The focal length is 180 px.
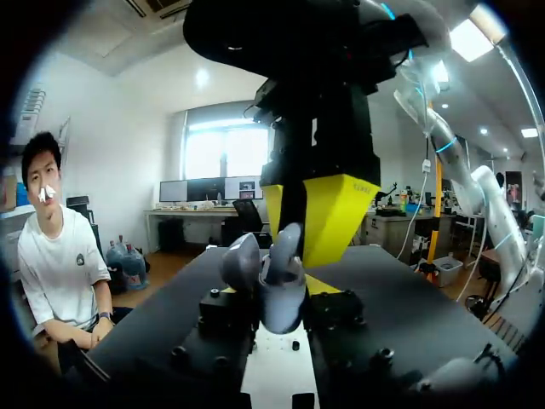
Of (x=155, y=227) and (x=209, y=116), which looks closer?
(x=155, y=227)

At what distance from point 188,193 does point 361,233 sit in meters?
2.504

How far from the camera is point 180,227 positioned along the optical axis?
2.826m

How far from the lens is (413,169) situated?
2554mm

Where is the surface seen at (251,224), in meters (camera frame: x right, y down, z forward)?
(-0.314, 0.175, 1.933)

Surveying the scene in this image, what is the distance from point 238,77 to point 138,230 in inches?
105.86

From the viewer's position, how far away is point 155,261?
2.057 metres

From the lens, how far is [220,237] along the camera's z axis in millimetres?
2910

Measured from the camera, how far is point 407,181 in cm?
258.6

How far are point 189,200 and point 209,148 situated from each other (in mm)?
1011

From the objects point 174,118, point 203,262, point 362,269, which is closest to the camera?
point 362,269

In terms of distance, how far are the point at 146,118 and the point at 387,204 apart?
13.242 feet

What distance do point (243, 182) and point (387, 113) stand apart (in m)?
2.824

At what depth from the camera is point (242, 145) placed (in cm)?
286.8

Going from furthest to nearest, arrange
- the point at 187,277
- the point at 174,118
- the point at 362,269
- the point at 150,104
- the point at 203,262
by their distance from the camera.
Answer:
the point at 174,118 > the point at 150,104 > the point at 203,262 > the point at 362,269 > the point at 187,277

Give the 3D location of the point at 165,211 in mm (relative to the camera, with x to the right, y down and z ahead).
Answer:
(-1611, 47, 2148)

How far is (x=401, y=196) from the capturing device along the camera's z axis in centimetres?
149.8

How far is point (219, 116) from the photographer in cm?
275.5

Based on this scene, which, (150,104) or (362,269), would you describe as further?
(150,104)

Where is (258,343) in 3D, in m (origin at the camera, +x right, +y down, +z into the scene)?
(-0.032, 0.197, 0.206)

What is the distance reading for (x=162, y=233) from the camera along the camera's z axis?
2.582 metres

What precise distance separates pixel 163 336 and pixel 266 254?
45.2 cm

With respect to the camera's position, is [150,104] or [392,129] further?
[392,129]
